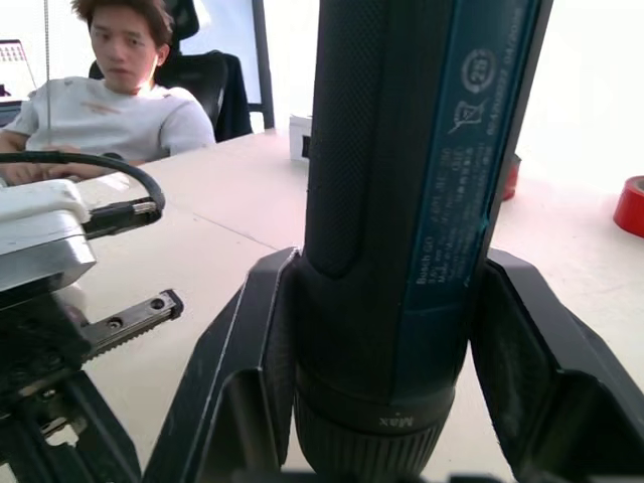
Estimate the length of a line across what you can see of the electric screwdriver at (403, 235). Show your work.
Real span ≈ 3.3 cm
Edges: (306, 227), (489, 243)
Span in the image = √((489 - 306)² + (243 - 227)²) = 184 px
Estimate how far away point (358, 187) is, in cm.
6.5
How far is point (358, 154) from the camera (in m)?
0.063
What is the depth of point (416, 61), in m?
0.057
